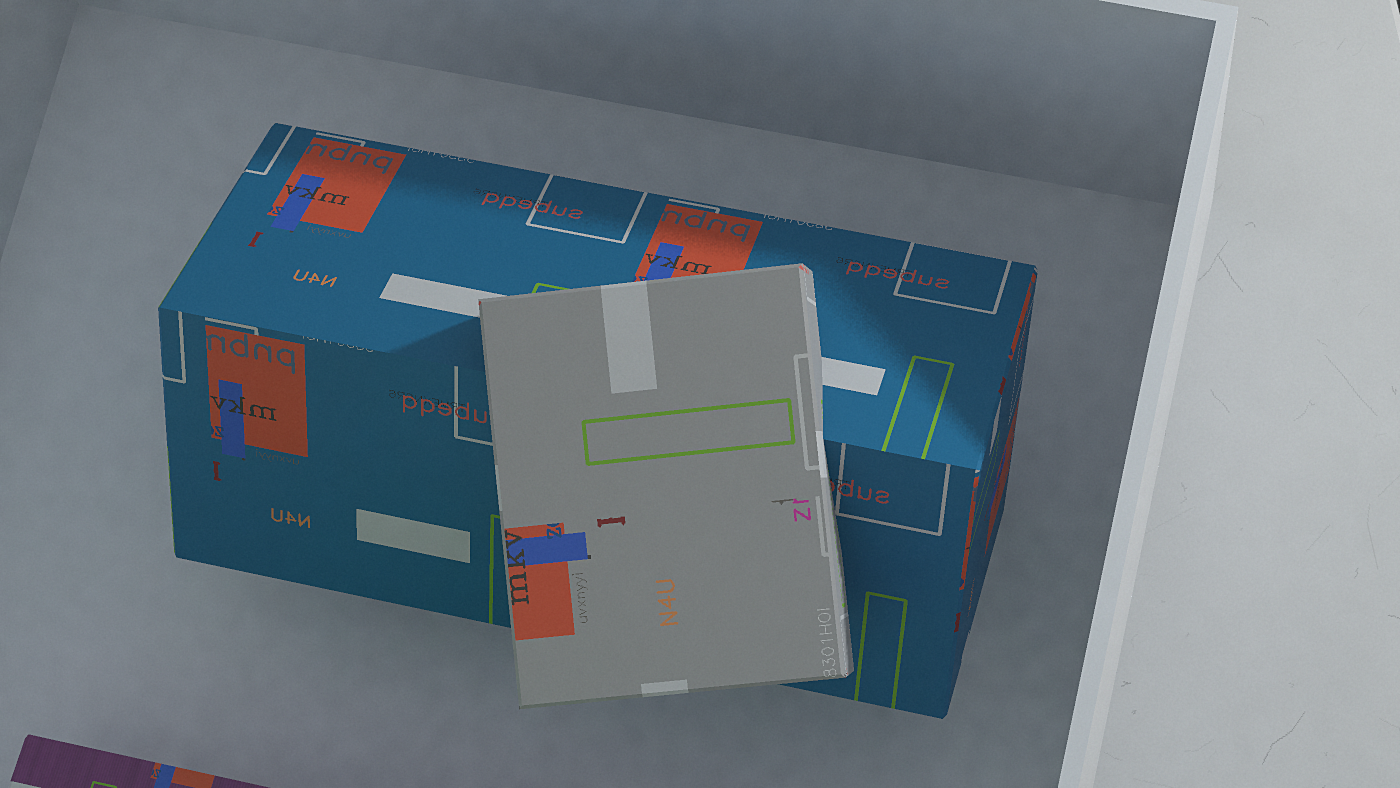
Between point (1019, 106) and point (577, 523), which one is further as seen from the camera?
point (1019, 106)

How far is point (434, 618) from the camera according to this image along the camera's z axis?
0.816 metres

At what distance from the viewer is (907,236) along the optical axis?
32.78 inches

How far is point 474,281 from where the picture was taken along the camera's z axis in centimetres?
74.9

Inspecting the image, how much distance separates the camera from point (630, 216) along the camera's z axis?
0.771 m

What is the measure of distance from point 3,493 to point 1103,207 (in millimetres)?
282

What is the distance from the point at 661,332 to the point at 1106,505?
5.92 inches

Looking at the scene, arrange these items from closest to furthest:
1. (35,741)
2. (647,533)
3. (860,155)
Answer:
(647,533) → (35,741) → (860,155)

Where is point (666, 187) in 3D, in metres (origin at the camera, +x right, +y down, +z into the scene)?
(-0.008, -0.052, 0.843)

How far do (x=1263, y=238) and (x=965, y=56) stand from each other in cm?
10.5

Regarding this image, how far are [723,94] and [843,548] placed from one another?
0.147 meters

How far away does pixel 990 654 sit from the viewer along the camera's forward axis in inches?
31.49

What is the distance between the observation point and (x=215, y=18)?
0.860 m

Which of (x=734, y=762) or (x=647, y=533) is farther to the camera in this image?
(x=734, y=762)

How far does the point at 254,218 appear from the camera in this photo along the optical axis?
76.3cm

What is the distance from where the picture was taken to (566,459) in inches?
27.95

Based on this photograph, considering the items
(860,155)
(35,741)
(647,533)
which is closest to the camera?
(647,533)

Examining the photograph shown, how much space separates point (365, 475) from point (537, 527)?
58 mm

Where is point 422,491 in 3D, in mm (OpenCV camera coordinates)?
(-62, 22, 750)

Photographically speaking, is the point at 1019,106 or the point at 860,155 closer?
the point at 1019,106

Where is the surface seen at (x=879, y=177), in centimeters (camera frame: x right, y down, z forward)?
(4.5, -5.4, 83.8)

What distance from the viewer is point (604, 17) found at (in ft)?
2.613
